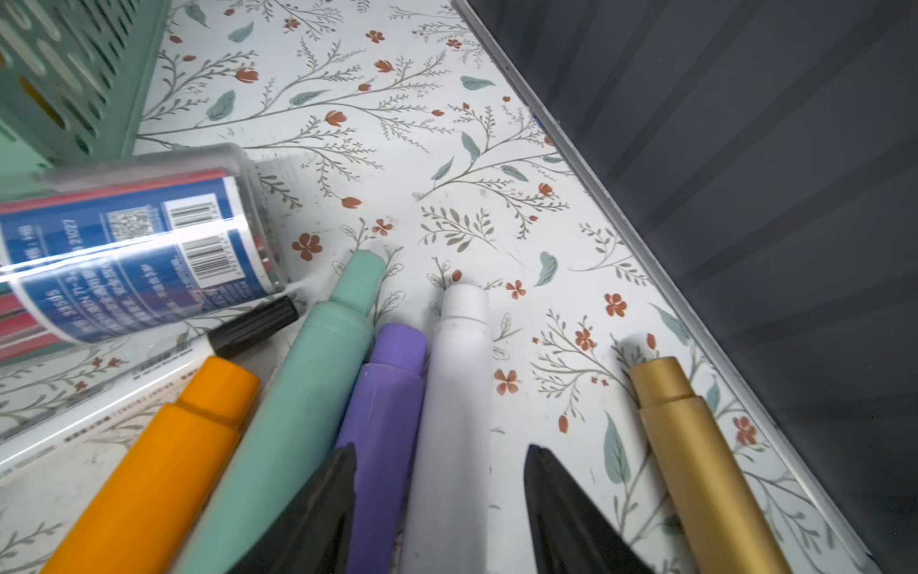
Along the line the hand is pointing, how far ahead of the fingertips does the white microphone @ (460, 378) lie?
Roughly 5.0 centimeters ahead of the tips.
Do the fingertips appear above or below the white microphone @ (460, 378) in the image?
In the image, the fingertips are below the white microphone @ (460, 378).
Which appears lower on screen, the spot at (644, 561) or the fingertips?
The spot at (644, 561) is lower in the image.
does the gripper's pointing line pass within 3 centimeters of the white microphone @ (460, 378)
yes
